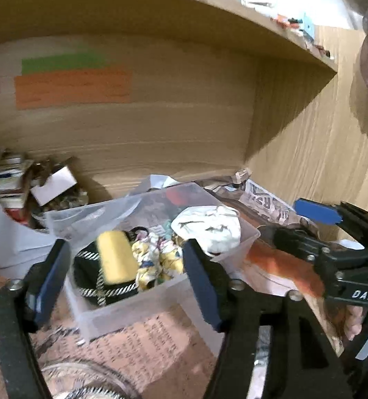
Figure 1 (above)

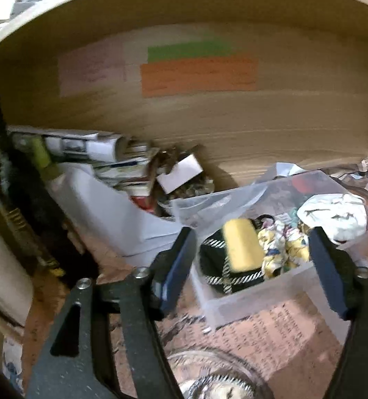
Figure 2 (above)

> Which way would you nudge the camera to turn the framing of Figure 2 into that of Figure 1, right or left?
right
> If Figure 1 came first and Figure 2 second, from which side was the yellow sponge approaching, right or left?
left
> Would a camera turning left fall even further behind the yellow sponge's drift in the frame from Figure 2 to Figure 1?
no
